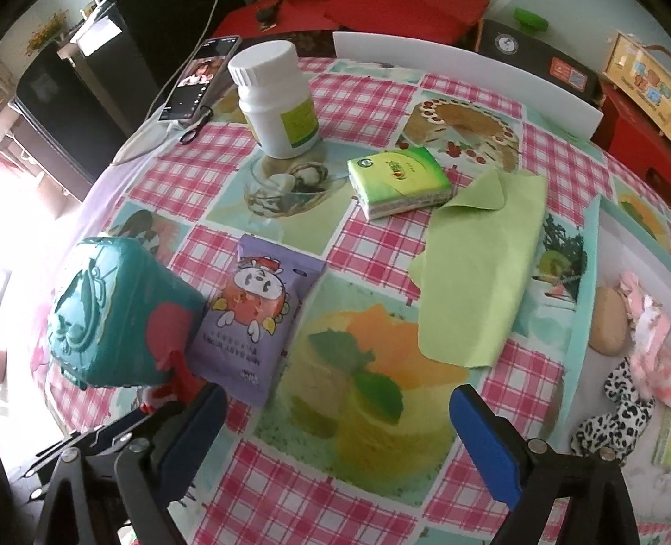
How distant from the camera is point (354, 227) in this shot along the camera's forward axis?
198 millimetres

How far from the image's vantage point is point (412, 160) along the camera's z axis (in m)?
0.19

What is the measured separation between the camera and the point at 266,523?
4.71 inches

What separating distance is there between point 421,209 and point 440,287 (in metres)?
0.06

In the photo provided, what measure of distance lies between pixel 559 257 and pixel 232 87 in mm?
424

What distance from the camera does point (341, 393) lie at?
0.15 metres

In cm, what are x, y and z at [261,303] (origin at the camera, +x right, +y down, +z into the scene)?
(-4.4, 1.8, 16.4)

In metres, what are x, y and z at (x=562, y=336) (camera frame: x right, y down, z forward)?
(0.155, 0.039, 0.144)

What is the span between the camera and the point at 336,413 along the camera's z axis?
0.15 meters

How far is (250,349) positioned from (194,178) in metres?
0.19

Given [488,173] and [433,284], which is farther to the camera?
[488,173]

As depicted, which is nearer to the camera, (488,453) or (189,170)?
(488,453)

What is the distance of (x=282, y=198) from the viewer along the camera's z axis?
8.65 inches

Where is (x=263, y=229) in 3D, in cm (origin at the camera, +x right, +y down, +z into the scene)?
(-5.4, -3.3, 20.8)

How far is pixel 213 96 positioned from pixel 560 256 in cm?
43.5

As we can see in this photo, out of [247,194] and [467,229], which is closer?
[467,229]

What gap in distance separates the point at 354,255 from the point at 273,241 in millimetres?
59

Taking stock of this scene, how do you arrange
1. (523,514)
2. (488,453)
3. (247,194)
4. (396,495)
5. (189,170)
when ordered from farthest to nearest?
(189,170)
(247,194)
(396,495)
(488,453)
(523,514)

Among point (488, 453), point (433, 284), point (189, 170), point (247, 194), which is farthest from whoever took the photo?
point (189, 170)

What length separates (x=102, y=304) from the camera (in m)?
0.10

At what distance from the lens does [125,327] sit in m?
0.11

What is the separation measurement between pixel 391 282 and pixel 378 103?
0.20m

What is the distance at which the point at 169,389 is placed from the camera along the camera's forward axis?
14.0 centimetres
